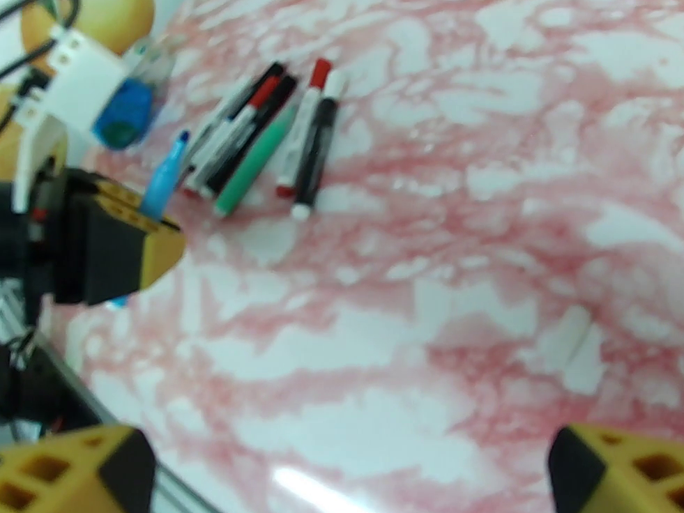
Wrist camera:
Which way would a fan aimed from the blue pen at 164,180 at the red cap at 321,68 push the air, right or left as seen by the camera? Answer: right
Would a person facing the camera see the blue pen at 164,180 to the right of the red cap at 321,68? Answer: yes
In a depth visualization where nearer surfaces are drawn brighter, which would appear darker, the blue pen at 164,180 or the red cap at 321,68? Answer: the red cap
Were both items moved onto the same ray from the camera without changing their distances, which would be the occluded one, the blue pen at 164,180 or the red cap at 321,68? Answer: the red cap
